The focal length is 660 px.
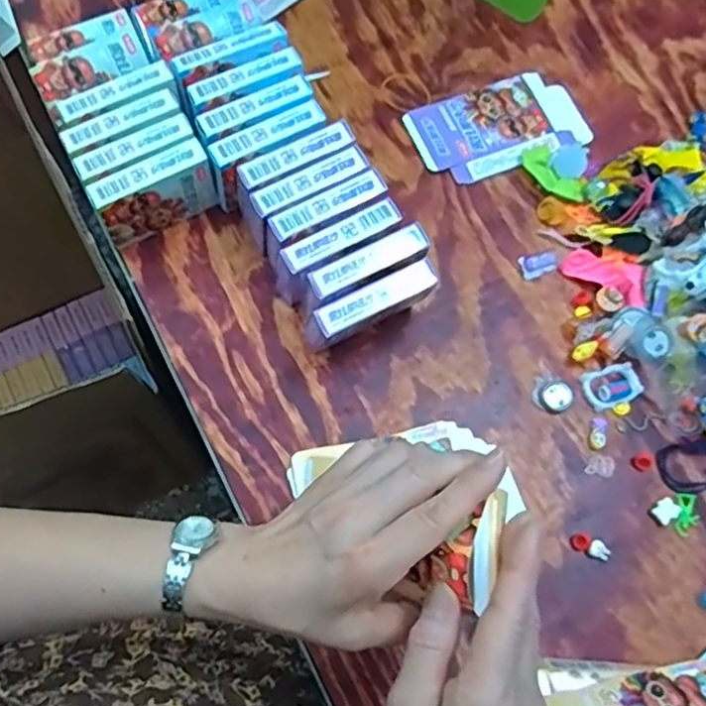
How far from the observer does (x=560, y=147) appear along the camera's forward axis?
0.61 m

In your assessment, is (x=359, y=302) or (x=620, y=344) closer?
(x=359, y=302)

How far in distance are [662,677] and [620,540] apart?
0.327 ft

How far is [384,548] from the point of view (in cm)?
30.6

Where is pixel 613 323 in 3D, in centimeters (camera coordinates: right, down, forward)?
(20.3, -2.1, 54.6)

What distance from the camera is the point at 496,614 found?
29.0cm

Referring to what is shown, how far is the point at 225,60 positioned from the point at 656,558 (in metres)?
0.50

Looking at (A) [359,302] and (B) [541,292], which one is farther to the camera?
(B) [541,292]

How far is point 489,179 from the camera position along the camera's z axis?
0.60 meters

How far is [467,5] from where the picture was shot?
66.3 cm

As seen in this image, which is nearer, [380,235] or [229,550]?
[229,550]

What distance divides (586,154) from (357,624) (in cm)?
45.6

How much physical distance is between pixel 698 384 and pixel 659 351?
1.61 inches

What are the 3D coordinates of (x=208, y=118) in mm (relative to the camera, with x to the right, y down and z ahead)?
(-112, -179, 518)

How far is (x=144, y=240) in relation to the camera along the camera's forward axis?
21.52 inches

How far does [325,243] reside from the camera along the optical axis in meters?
0.49

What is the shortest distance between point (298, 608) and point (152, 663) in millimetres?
175

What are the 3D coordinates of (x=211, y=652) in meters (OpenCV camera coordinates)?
(-0.103, 0.219, 0.460)

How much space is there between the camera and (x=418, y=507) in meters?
0.32

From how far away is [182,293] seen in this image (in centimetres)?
53.5

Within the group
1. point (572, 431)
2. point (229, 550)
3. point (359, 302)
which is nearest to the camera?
point (229, 550)

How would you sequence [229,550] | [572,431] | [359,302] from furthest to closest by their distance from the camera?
[572,431] → [359,302] → [229,550]

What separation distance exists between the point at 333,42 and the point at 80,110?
0.25m
